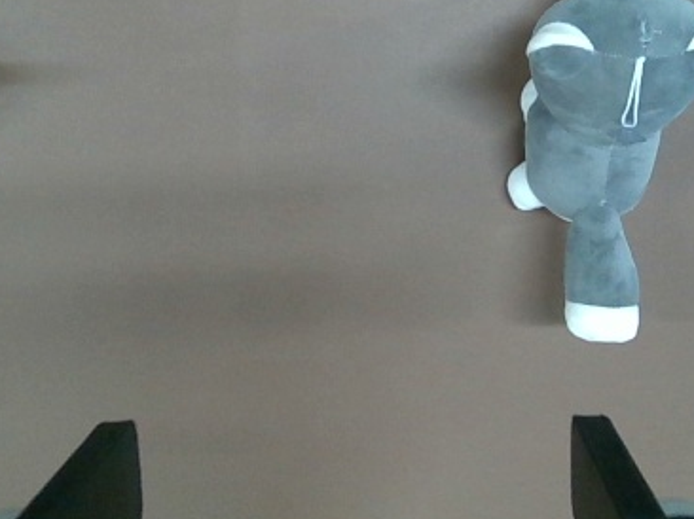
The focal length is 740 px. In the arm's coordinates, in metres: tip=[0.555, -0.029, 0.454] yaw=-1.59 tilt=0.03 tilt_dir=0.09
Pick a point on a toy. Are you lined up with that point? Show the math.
Toy: at (624, 52)
Where the gripper would land: (388, 187)
Gap right in the image ≈ 0.150 m
Gap up in the image ≈ 0.101 m
Image right, in the arm's axes = (cos(yaw), sin(yaw)) = (cos(-1.59), sin(-1.59)) = (-0.019, -1.000)
Image up, in the arm's axes = (-sin(yaw), cos(yaw)) = (1.000, -0.019)
Move = gap right × image right + gap up × image up = 0.150 × (-0.019, -1.000) + 0.101 × (1.000, -0.019) = (0.098, -0.152) m
Goal = tip + move = (0.555, -0.029) + (0.098, -0.152) = (0.653, -0.181) m
Length of the move = √(0.098² + (-0.152)²) = 0.181 m
Lined up (within 0.02 m)? 0.181 ≥ 0.02, so no
